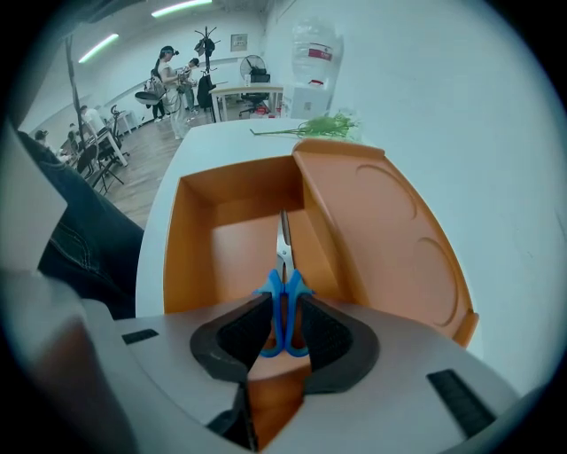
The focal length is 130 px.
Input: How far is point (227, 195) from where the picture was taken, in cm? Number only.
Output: 16
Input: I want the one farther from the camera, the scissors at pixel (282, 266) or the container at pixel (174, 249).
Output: scissors
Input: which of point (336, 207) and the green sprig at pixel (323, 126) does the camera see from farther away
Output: green sprig at pixel (323, 126)
